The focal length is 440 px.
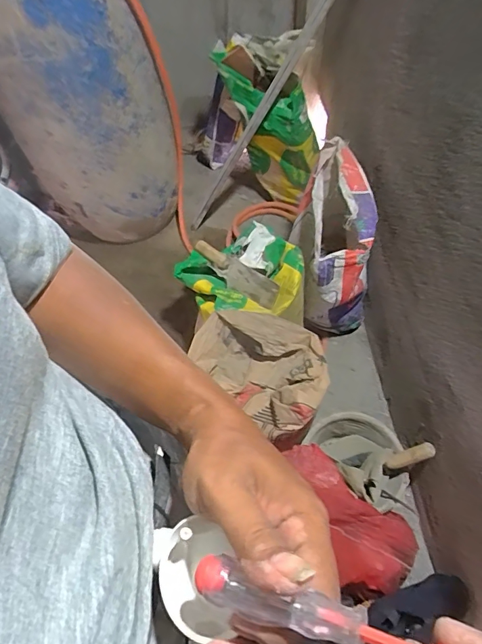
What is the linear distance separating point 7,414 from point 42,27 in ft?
3.54

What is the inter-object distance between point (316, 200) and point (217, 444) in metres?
0.92

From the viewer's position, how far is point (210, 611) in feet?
0.85

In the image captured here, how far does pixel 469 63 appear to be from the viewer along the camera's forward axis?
0.64m

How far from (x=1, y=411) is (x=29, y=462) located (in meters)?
0.05

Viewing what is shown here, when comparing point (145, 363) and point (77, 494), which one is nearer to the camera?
point (77, 494)

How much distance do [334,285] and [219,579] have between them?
89.9 cm

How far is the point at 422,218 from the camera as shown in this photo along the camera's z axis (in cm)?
88.5

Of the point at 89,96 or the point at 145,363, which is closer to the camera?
the point at 145,363

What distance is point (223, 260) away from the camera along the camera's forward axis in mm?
1157

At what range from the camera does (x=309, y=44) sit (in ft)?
4.45

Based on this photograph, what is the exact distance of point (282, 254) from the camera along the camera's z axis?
3.617ft

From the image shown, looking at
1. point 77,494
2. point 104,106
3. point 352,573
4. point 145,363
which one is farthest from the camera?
point 104,106

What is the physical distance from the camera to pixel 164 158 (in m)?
1.36

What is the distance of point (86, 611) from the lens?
202 mm

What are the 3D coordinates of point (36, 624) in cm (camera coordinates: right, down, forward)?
(-9.0, 13.4, 19.4)

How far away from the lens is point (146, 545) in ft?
0.82

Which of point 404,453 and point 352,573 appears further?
point 404,453

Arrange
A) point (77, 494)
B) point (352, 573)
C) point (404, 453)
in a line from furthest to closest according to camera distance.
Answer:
point (404, 453) → point (352, 573) → point (77, 494)

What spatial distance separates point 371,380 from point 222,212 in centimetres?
86.5

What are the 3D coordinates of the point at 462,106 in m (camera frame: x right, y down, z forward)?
(0.342, -0.333, 0.678)

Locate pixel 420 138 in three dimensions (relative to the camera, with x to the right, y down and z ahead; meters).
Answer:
(0.356, -0.363, 0.869)

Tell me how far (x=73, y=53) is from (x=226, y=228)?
2.547 ft
